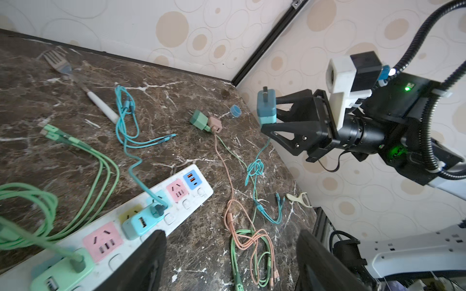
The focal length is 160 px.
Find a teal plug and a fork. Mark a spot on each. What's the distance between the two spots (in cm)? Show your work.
Teal plug: at (266, 95), depth ≈ 24.1 cm
Fork: at (55, 60), depth ≈ 30.7 cm
Difference across the image ≈ 39.1 cm
Depth difference = 30.7 − 24.1 = 6.6 cm
Straight-line distance = √(difference across the image² + depth difference²) = √(39.1² + 6.6²) = 39.7 cm
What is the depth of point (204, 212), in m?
0.36
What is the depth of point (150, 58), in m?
0.52
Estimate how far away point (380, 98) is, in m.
0.24
